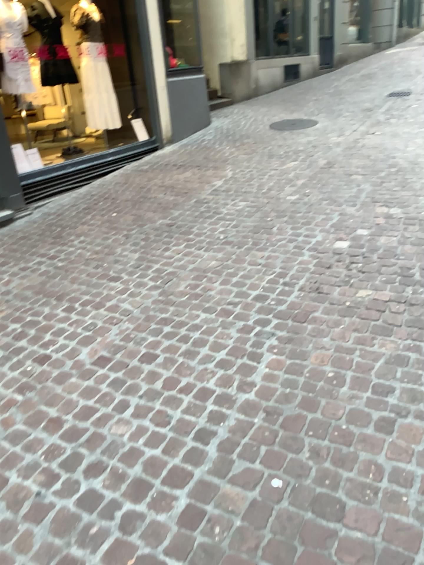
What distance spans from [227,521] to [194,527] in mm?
110

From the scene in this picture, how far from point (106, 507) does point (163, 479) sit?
0.72 feet

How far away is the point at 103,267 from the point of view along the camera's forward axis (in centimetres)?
344

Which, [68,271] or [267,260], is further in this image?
[68,271]

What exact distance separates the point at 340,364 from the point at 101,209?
3.19m

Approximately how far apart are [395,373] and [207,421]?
853mm

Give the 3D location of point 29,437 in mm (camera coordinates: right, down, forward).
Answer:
(-779, 687, 1980)

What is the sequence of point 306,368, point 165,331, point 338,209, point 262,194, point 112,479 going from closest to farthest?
point 112,479 < point 306,368 < point 165,331 < point 338,209 < point 262,194

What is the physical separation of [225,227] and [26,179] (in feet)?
7.52

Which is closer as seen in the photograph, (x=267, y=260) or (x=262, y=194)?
(x=267, y=260)

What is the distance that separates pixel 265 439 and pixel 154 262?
1.87 meters

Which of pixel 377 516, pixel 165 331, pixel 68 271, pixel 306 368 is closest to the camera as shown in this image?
pixel 377 516

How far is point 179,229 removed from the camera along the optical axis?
394 centimetres

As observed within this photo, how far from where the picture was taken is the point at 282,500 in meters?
1.55

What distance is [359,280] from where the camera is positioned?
9.17 feet

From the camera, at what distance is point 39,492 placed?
1715 mm

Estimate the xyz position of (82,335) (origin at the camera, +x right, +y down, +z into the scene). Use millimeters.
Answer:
(-738, 338, 2643)

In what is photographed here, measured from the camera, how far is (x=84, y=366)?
2.38 metres

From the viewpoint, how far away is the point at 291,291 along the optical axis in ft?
9.20

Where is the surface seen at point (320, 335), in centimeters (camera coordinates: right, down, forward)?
(56, 30, 237)

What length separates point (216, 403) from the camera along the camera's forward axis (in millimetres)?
2021

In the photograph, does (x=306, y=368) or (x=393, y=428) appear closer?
(x=393, y=428)

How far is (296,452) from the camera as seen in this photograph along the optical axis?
1730mm
